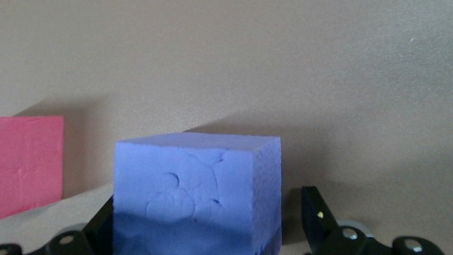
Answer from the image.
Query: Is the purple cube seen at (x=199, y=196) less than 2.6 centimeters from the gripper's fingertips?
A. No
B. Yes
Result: A
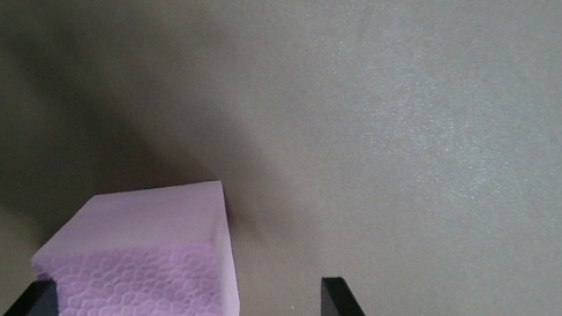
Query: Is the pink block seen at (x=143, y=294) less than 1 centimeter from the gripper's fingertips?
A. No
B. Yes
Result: A
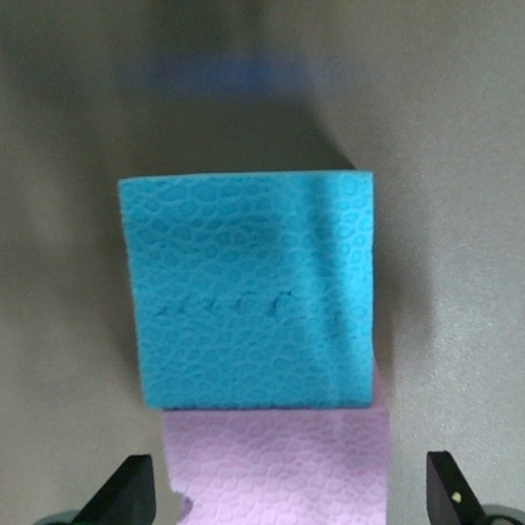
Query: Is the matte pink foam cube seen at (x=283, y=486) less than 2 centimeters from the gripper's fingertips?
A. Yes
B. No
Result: B
